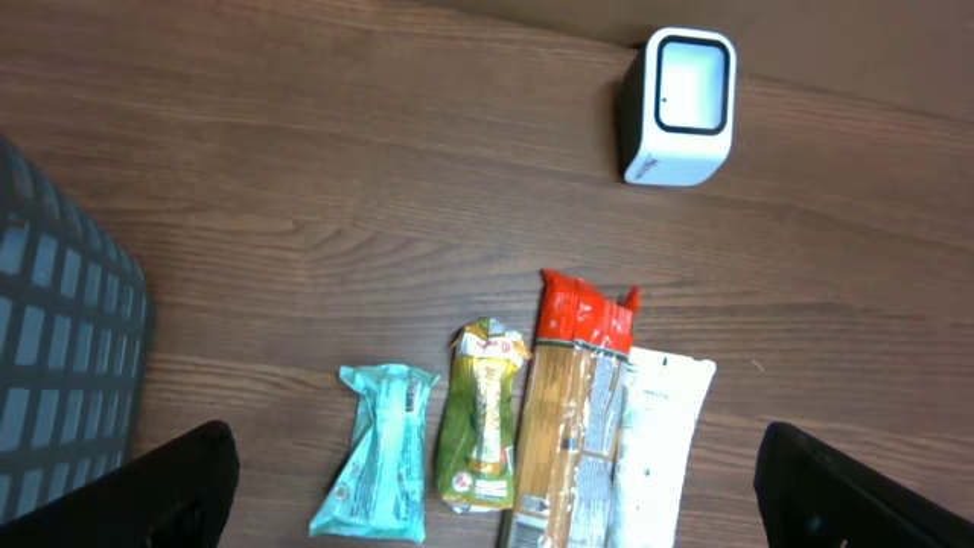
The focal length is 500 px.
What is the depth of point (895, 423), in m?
0.480
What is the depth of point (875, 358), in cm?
49.5
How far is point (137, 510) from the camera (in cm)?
6.9
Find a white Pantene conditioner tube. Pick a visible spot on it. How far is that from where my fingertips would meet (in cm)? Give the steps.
Where the fingertips would meet: pixel (484, 450), depth: about 9.5 cm
White Pantene conditioner tube: pixel (667, 378), depth: about 41.8 cm
Forward = object depth - fingertip depth = 41.8 - 9.5 = 32.3 cm
Right of the fingertips: about 15.2 cm
Down from the fingertips: about 5.3 cm
Straight-line distance = sqrt(forward^2 + right^2 + down^2) = sqrt(32.3^2 + 15.2^2 + 5.3^2) = 36.1 cm
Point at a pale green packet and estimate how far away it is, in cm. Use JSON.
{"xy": [373, 501], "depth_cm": 34.9}
